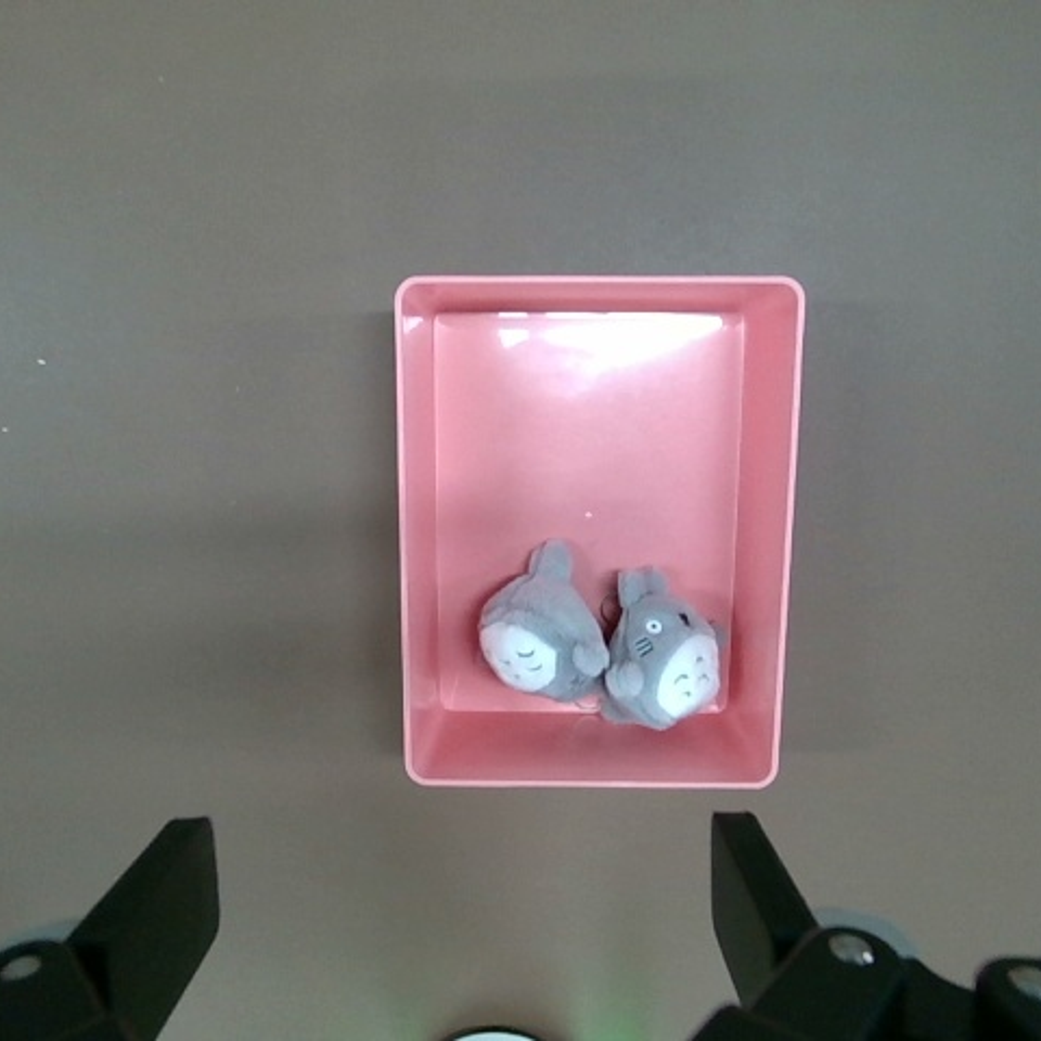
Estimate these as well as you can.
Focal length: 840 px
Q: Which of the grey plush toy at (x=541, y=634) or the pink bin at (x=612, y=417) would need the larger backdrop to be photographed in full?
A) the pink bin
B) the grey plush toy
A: A
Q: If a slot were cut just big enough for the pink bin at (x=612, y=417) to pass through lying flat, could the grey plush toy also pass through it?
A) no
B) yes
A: B
